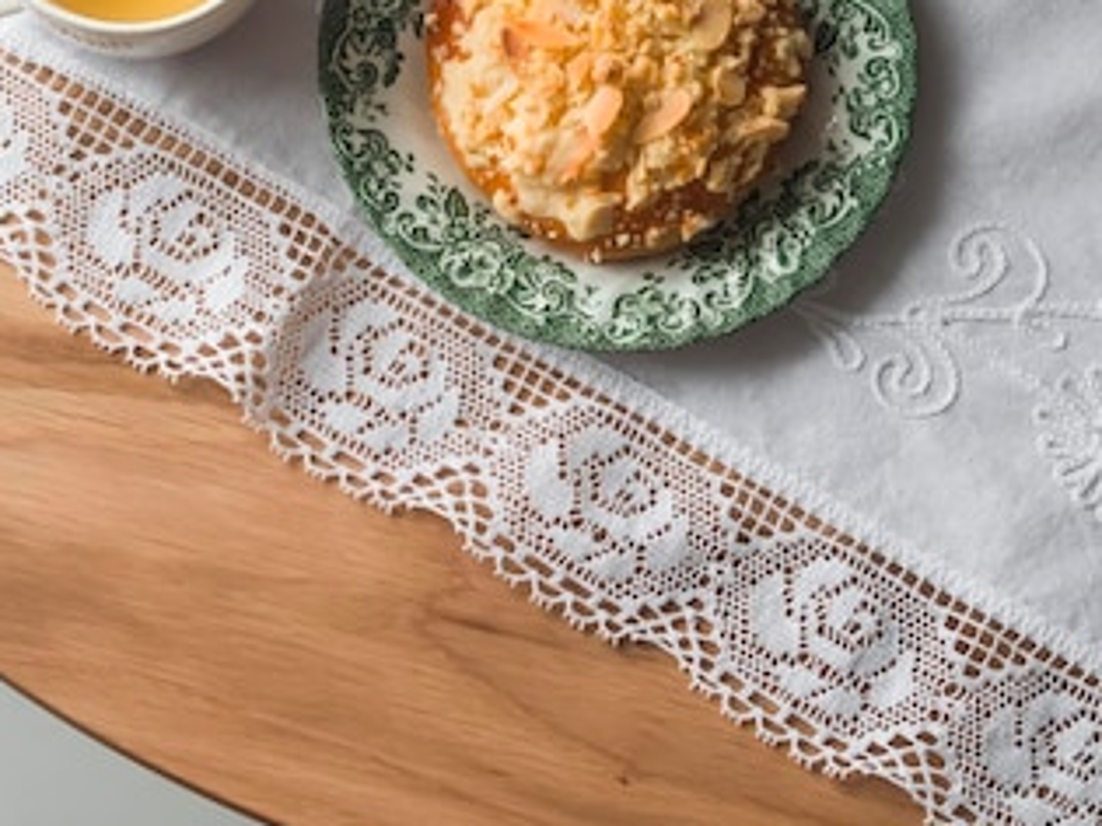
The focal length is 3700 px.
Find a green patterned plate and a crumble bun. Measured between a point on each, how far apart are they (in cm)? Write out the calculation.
Green patterned plate: at (809, 162), depth ≈ 107.0 cm
Crumble bun: at (617, 64), depth ≈ 103.7 cm
Offset across the image ≈ 6.4 cm
Depth offset = 107.0 - 103.7 = 3.3 cm
Distance = sqrt(offset across the image^2 + depth offset^2) = sqrt(6.4^2 + 3.3^2) = 7.2 cm
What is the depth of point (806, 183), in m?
1.066
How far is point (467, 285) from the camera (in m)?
1.057
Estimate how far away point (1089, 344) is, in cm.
107.0
